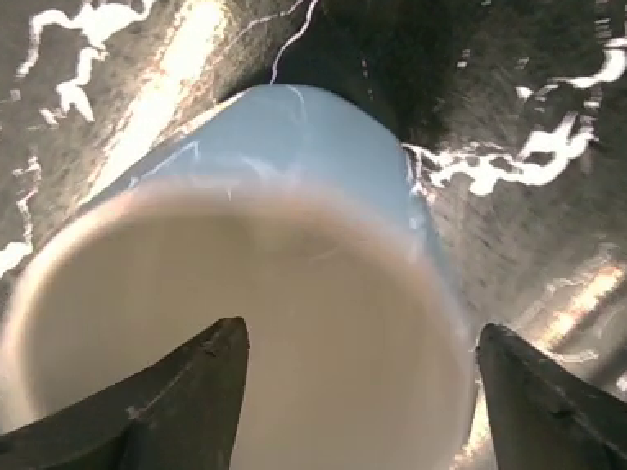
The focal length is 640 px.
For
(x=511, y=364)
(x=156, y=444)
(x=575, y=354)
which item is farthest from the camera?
(x=575, y=354)

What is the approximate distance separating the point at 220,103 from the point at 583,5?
4.56 inches

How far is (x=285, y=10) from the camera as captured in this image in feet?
0.633

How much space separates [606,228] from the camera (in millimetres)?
215

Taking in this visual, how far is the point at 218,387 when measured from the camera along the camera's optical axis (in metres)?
0.119

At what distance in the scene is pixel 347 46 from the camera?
0.196 metres

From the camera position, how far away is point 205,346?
12.0 cm

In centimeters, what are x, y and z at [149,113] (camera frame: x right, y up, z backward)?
(-5.1, 3.8, -20.7)

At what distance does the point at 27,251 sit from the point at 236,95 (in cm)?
9.3

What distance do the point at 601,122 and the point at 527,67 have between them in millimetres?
31

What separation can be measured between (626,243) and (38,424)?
7.80 inches

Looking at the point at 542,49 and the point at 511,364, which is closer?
the point at 511,364

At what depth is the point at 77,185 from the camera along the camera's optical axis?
0.218m

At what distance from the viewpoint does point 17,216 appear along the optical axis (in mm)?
224

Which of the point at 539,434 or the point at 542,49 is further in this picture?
the point at 542,49

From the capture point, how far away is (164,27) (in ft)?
0.645

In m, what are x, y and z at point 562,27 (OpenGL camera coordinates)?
(0.076, 0.064, -0.190)

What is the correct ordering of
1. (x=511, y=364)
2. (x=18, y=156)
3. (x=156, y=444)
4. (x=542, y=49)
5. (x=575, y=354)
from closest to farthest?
(x=156, y=444) < (x=511, y=364) < (x=542, y=49) < (x=18, y=156) < (x=575, y=354)

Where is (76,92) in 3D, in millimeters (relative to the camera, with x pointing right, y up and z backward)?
(-73, 44, -206)

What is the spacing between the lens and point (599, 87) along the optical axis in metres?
0.196

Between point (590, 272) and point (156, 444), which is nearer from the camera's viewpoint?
point (156, 444)

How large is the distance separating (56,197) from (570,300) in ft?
0.601

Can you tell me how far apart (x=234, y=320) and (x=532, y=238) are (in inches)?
4.83
